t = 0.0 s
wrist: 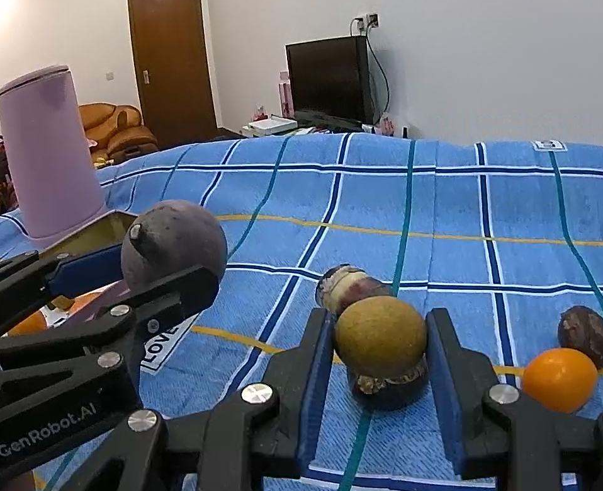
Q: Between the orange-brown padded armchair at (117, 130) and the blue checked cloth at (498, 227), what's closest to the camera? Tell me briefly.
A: The blue checked cloth, I think.
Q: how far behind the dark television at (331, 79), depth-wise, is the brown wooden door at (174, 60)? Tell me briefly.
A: By about 1.98 m.
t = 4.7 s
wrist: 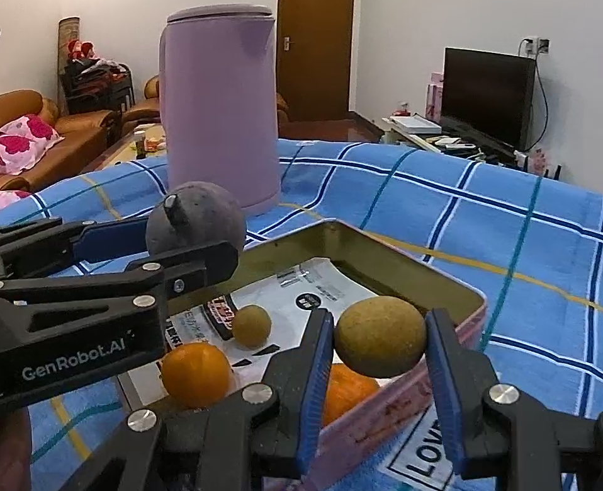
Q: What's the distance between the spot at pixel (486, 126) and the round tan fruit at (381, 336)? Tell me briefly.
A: Straight line: 1.97 m.
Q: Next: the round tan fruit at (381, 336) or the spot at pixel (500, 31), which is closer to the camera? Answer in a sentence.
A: That would be the round tan fruit at (381, 336).
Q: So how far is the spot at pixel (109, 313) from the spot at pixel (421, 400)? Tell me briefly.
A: approx 0.16 m
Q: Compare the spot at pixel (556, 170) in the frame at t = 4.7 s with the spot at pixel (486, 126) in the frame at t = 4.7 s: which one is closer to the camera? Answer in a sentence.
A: The spot at pixel (556, 170) in the frame at t = 4.7 s is nearer.
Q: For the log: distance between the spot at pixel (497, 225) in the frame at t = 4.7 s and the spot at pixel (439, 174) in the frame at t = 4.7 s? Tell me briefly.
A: 0.09 m or so.
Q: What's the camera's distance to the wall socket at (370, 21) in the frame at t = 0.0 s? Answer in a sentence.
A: It's roughly 1.65 m from the lens.
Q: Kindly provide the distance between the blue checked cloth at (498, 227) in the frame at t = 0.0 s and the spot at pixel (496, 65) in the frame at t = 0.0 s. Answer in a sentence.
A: I'd say 1.18 m.
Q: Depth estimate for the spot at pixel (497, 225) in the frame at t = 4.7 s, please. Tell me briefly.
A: 0.33 m or so.
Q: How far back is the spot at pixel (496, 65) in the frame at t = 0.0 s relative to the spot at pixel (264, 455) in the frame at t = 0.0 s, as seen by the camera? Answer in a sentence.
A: Depth difference is 1.10 m.
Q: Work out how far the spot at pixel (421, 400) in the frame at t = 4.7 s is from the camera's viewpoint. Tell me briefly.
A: 0.19 m.
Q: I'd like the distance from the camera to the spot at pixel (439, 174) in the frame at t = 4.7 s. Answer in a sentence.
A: I'd estimate 0.39 m.
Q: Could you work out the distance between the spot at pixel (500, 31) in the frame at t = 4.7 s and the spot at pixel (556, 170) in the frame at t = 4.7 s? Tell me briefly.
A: About 0.90 m apart.
